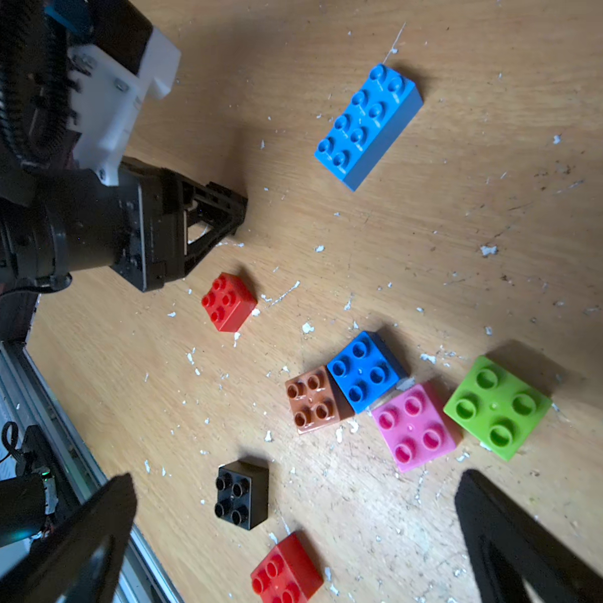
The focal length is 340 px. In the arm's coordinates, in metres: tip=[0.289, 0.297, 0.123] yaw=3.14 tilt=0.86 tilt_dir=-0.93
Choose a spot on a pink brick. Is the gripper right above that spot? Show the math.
Pink brick: at (419, 432)
Spot straight below the gripper: (396, 436)
Offset right in the image ≈ 0.011 m
Offset up in the image ≈ 0.004 m
Image right, in the arm's axes = (cos(yaw), sin(yaw)) = (cos(3.14), sin(3.14)) = (-1.000, 0.002)
Image up, in the arm's axes = (-sin(yaw), cos(yaw)) = (-0.002, -1.000)
Move = offset right * image right + offset up * image up = 0.011 * (-1.000, 0.002) + 0.004 * (-0.002, -1.000) = (-0.011, -0.004) m
Target = tip + move = (0.289, 0.297) + (-0.011, -0.004) = (0.278, 0.293) m
Length of the move = sqrt((-0.011)^2 + (-0.004)^2) = 0.012 m
Lined up (within 0.02 m)? 0.012 < 0.02, so yes
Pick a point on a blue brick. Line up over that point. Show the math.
Blue brick: at (386, 103)
Spot straight below the gripper: (396, 436)
Offset right in the image ≈ 0.005 m, ignoring height (the point only appears left of the landing spot because of the viewpoint)
Offset up in the image ≈ 0.176 m
Image right, in the arm's axes = (cos(yaw), sin(yaw)) = (cos(3.14), sin(3.14)) = (-1.000, 0.002)
Image up, in the arm's axes = (-sin(yaw), cos(yaw)) = (-0.002, -1.000)
Move = offset right * image right + offset up * image up = 0.005 * (-1.000, 0.002) + 0.176 * (-0.002, -1.000) = (-0.005, -0.176) m
Target = tip + move = (0.289, 0.297) + (-0.005, -0.176) = (0.284, 0.121) m
Length of the move = sqrt((-0.005)^2 + (-0.176)^2) = 0.176 m
Already lined up (within 0.02 m)? 0.176 >= 0.02, so no
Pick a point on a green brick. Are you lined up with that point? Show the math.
Green brick: at (493, 405)
Spot straight below the gripper: (396, 436)
Offset right in the image ≈ 0.044 m
Offset up in the image ≈ 0.018 m
Image right, in the arm's axes = (cos(yaw), sin(yaw)) = (cos(3.14), sin(3.14)) = (-1.000, 0.002)
Image up, in the arm's axes = (-sin(yaw), cos(yaw)) = (-0.002, -1.000)
Move = offset right * image right + offset up * image up = 0.044 * (-1.000, 0.002) + 0.018 * (-0.002, -1.000) = (-0.044, -0.018) m
Target = tip + move = (0.289, 0.297) + (-0.044, -0.018) = (0.245, 0.279) m
Length of the move = sqrt((-0.044)^2 + (-0.018)^2) = 0.048 m
Lined up (within 0.02 m)? 0.048 >= 0.02, so no
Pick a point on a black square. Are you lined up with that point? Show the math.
Black square: at (242, 478)
Spot straight below the gripper: (396, 436)
Offset right in the image ≈ -0.106 m
Offset up in the image ≈ -0.036 m
Image right, in the arm's axes = (cos(yaw), sin(yaw)) = (cos(3.14), sin(3.14)) = (-1.000, 0.002)
Image up, in the arm's axes = (-sin(yaw), cos(yaw)) = (-0.002, -1.000)
Move = offset right * image right + offset up * image up = -0.106 * (-1.000, 0.002) + (-0.036) * (-0.002, -1.000) = (0.106, 0.036) m
Target = tip + move = (0.289, 0.297) + (0.106, 0.036) = (0.395, 0.333) m
Length of the move = sqrt(0.106^2 + 0.036^2) = 0.112 m
Lined up (within 0.02 m)? 0.112 >= 0.02, so no
